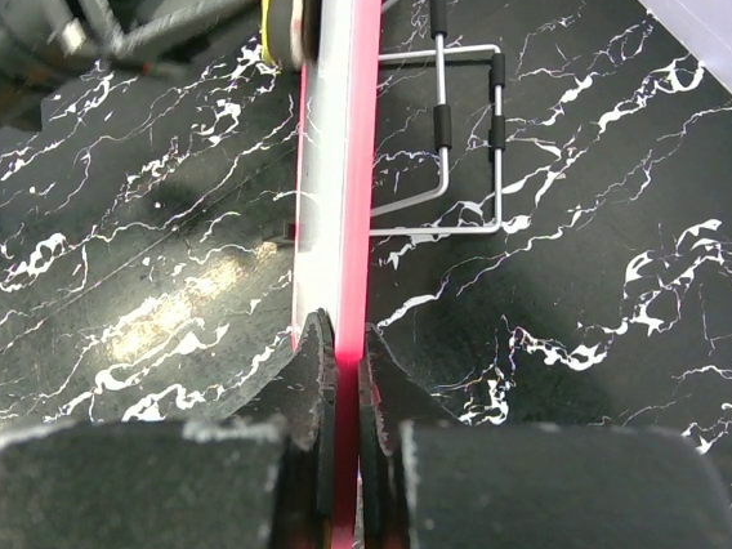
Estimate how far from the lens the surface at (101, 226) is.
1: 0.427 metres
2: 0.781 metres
1
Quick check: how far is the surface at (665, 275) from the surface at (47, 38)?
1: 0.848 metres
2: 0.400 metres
2
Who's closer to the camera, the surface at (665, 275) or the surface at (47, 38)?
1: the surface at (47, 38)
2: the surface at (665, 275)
1
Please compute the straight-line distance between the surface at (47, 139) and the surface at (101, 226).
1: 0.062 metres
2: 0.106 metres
2
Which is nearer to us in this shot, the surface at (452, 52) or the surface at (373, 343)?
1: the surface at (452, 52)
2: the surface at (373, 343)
2
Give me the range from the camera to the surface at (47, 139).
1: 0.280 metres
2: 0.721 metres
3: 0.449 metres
3
